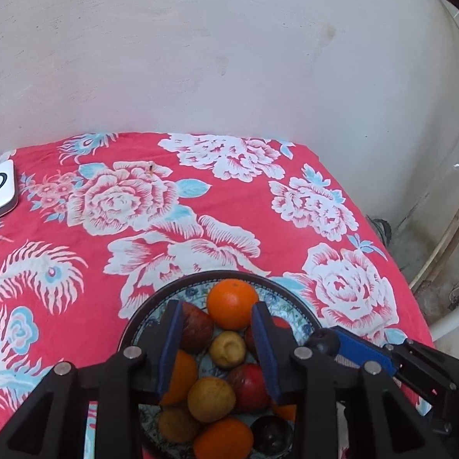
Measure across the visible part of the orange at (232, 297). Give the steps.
Real size ~ 3.2 cm
Endpoints: (222, 328), (239, 280)
Size in pixels = sqrt((239 - 222)**2 + (328 - 280)**2) = 51 px
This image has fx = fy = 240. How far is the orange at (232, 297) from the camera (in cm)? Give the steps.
Depth = focal length * real size / size in pixels = 240 * 3.2 / 51 = 15.1 cm
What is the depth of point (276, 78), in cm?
27.5
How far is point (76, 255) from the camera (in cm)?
17.3
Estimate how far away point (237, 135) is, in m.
0.346
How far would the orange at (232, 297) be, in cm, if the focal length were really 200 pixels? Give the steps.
Depth = focal length * real size / size in pixels = 200 * 3.2 / 51 = 12.5 cm
